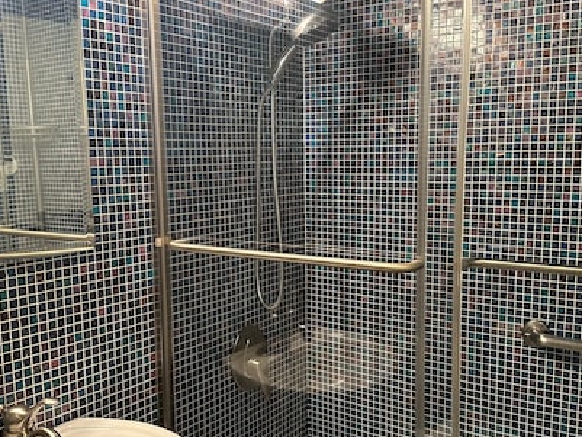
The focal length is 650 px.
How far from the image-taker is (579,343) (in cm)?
190

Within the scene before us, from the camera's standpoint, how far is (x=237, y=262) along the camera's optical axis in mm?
1746

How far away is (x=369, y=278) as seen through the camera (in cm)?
154

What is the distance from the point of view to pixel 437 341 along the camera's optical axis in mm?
1596

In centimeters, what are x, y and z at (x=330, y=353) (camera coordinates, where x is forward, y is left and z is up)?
(171, -10, -36)

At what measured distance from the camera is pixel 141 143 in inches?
68.2

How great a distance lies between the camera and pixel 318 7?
5.27ft

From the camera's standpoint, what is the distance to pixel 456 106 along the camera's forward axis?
65.4 inches

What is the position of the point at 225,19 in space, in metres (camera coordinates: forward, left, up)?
(1.70, 0.17, 0.51)

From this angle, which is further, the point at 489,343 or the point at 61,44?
the point at 489,343

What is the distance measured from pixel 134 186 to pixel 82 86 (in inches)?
11.6

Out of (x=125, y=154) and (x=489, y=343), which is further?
(x=489, y=343)

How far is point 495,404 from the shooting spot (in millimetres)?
2006

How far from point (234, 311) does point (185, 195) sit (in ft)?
1.14

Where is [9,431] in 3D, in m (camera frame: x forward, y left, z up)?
(1.35, 0.60, -0.45)

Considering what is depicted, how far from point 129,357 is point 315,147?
2.44 ft

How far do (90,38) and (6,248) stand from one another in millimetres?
548

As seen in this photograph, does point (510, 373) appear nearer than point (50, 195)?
No

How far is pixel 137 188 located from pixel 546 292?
123 centimetres

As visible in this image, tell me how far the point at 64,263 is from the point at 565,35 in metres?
1.48

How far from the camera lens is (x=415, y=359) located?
155cm
